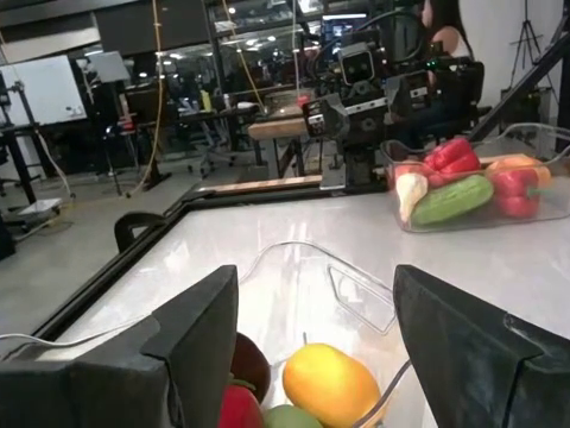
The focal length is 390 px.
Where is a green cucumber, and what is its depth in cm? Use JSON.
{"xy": [460, 196], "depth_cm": 52.8}
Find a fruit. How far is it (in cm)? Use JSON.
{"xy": [328, 381], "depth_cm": 25.1}
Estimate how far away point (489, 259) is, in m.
0.468
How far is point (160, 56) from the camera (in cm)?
428.5
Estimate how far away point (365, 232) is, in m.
0.596
